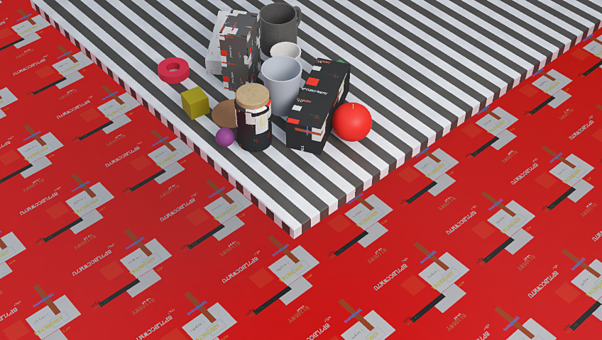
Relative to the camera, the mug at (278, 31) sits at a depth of 1.89 metres.
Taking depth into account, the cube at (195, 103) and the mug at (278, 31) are 0.27 metres apart.
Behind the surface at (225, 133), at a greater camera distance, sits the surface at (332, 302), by 0.80 metres.
